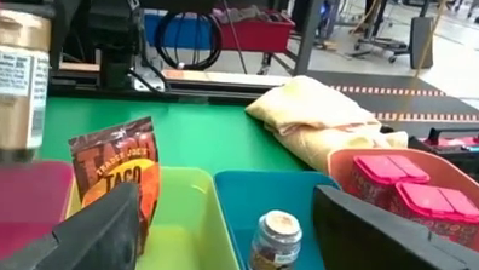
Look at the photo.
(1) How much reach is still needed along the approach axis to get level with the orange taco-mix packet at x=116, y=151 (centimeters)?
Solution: Roughly 18.6 cm
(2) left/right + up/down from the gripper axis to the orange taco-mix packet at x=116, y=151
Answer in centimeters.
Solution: Left: 7.0 cm, down: 6.7 cm
